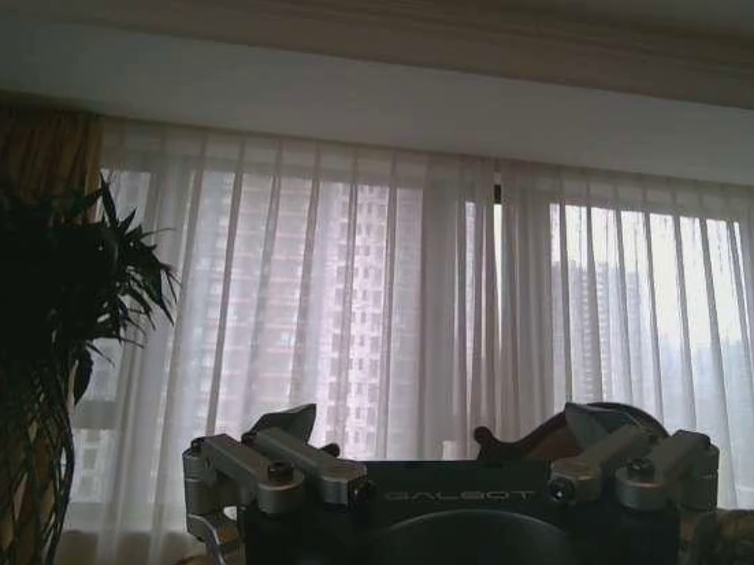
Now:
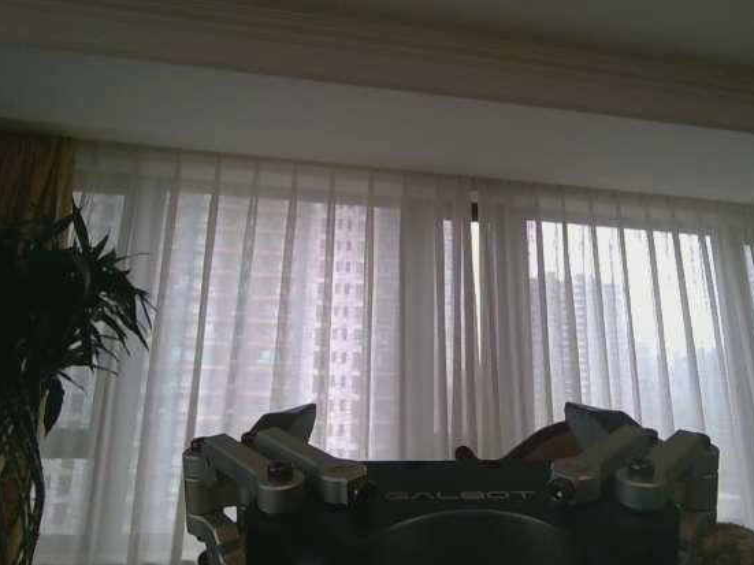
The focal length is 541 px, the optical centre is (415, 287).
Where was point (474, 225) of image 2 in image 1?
[496, 207]
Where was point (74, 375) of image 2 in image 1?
[102, 347]
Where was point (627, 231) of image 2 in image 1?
[653, 216]
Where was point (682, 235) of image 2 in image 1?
[709, 221]
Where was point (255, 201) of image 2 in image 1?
[278, 181]
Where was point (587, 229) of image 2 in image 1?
[612, 213]
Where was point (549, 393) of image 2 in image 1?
[569, 380]
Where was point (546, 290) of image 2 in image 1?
[569, 276]
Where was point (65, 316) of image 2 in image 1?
[94, 288]
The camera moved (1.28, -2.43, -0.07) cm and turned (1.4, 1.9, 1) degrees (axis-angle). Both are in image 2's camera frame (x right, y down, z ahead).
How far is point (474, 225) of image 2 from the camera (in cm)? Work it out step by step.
Same point in image 1: (496, 207)
Lens distortion: small
Without the rotation = (496, 207) rotated by (-1.4, -1.9, -1) degrees = (476, 220)
Shift in y = 220 - 225 = -5 px, too small to triangulate
Depth by eye ≈ 286.4 cm
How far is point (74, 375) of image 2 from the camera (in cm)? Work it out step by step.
Same point in image 1: (102, 347)
Lens distortion: small
Without the rotation = (102, 347) rotated by (-1.4, -1.9, -1) degrees = (78, 368)
Shift in y = 368 - 375 = -7 px, too small to triangulate
Depth by eye ≈ 229.4 cm
